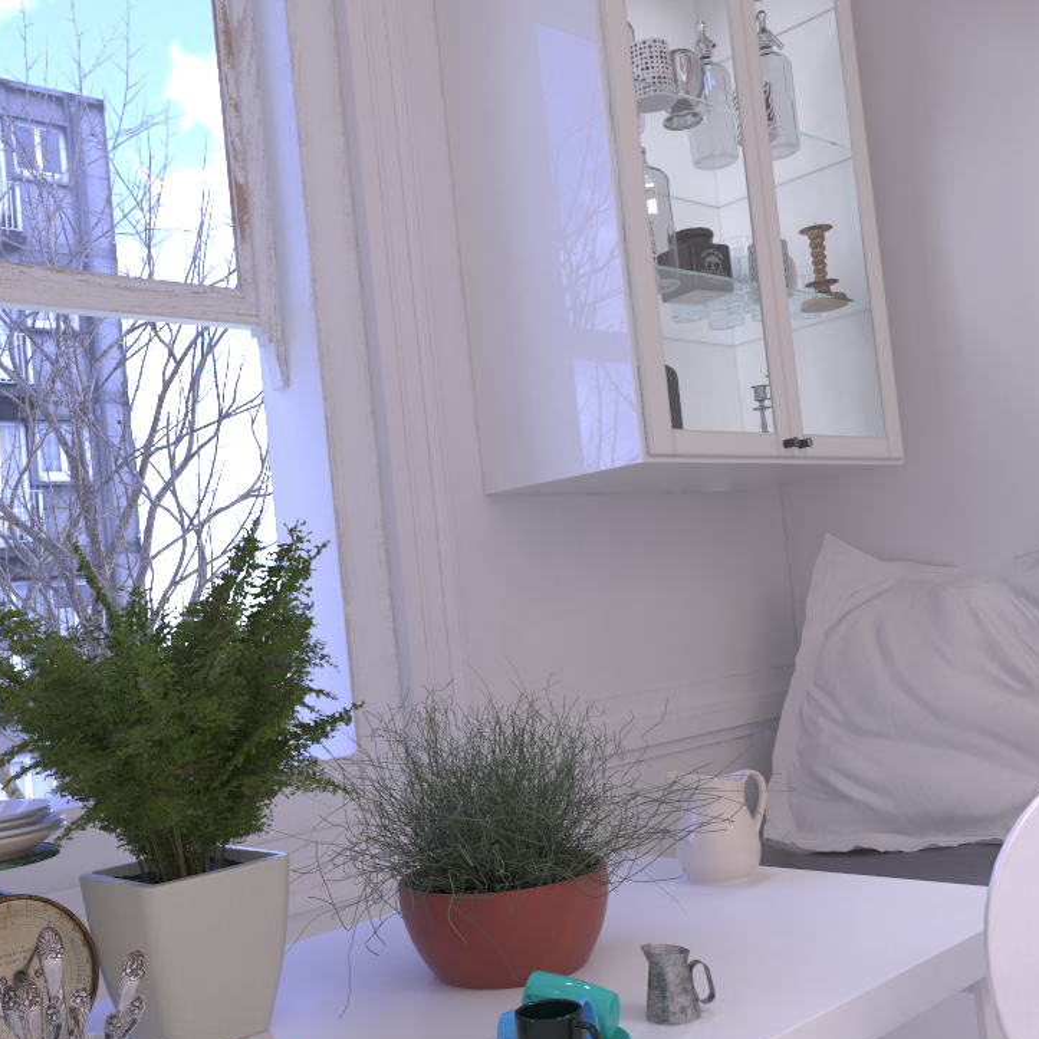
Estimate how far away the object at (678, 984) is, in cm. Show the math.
Opposite edges: (675, 945), (675, 1025)
Real size ≈ 7.6 cm
Size in pixels = 1025 - 945 = 80 px
Focal length ≈ 1270 px
Distance = focal length * real size / size in pixels = 1270 * 7.6 / 80 = 120.7 cm
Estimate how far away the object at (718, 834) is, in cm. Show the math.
Opposite edges: (720, 775), (720, 884)
Real size ≈ 15.2 cm
Size in pixels = 884 - 775 = 109 px
Distance = focal length * real size / size in pixels = 1270 * 15.2 / 109 = 177.1 cm
